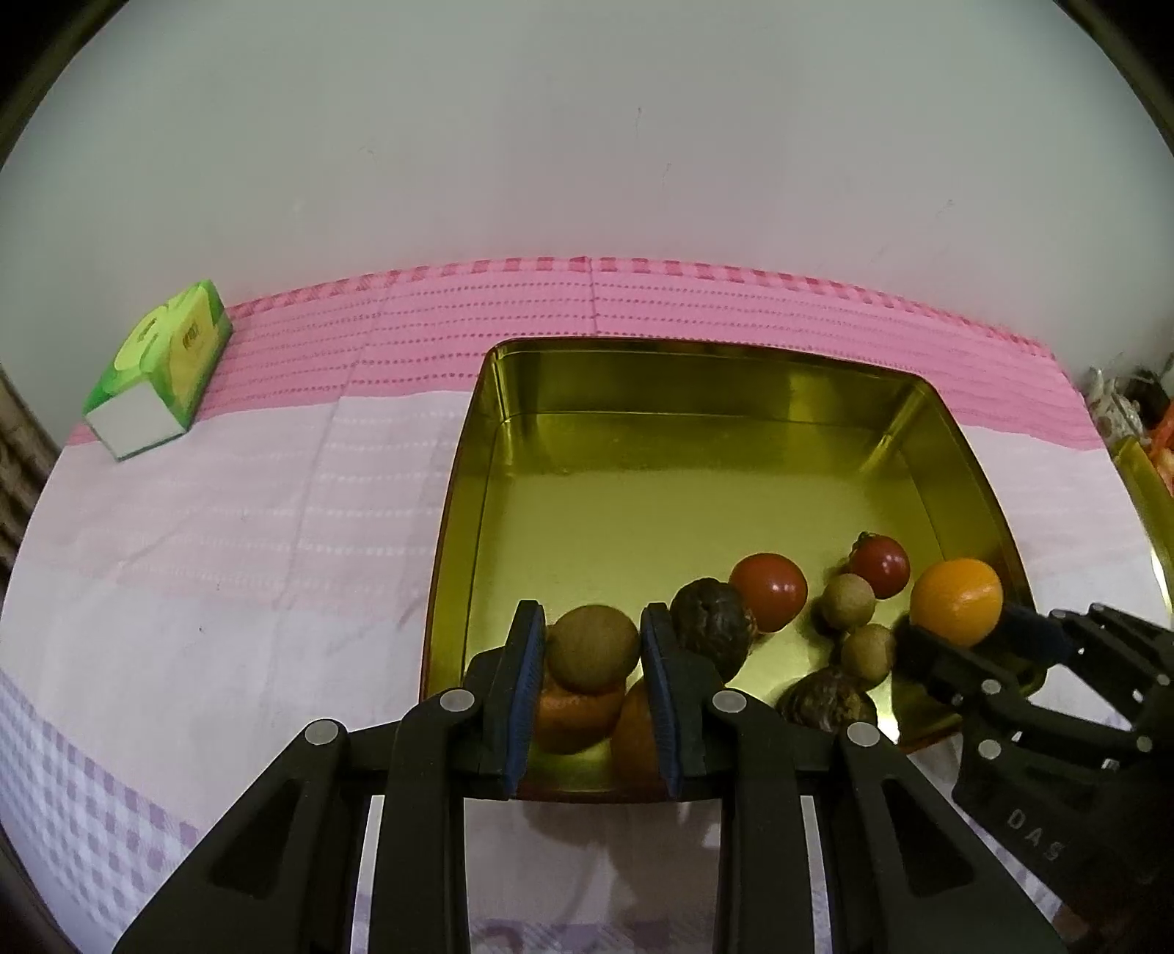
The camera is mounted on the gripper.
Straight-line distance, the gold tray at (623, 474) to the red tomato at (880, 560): 123 millimetres.
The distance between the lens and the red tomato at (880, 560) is 158 millimetres.
